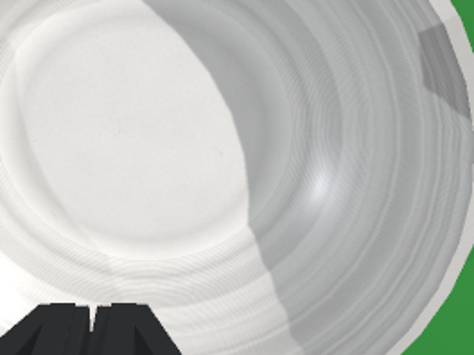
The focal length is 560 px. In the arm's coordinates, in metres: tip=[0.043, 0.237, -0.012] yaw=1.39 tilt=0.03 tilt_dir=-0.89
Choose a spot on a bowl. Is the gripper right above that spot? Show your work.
Bowl: at (137, 112)
Going straight down, the gripper lands at: (144, 114)
Offset right in the picture ≈ -0.002 m
Offset up in the picture ≈ 0.001 m
Picture right, in the arm's axes = (cos(yaw), sin(yaw)) = (cos(1.39), sin(1.39)) = (0.180, 0.984)
Picture up, in the arm's axes = (-sin(yaw), cos(yaw)) = (-0.984, 0.180)
Move = offset right · picture right + offset up · picture up = -0.002 · (0.180, 0.984) + 0.001 · (-0.984, 0.180) = (-0.001, -0.002) m
Goal = tip + move = (0.043, 0.237) + (-0.001, -0.002) = (0.042, 0.235) m
Length of the move = √((-0.001)² + (-0.002)²) = 0.002 m
Lined up (within 0.02 m)? 0.002 < 0.02, so yes
